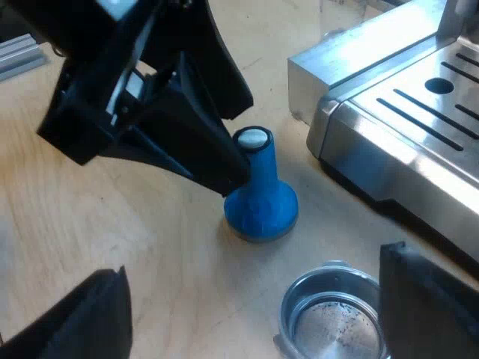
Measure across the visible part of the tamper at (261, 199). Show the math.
Actual size ≈ 7.6 cm
Opposite edges: (261, 126), (261, 241)
Size in pixels = 241 − 126 = 115 px
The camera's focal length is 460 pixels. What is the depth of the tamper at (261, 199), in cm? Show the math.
Distance = focal length × actual size / size in pixels = 460 × 7.6 / 115 = 30.4 cm
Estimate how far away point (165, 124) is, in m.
0.201
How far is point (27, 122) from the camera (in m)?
0.423
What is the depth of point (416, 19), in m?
0.381
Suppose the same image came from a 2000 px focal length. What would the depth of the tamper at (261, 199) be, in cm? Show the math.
Distance = focal length × actual size / size in pixels = 2000 × 7.6 / 115 = 132.2 cm
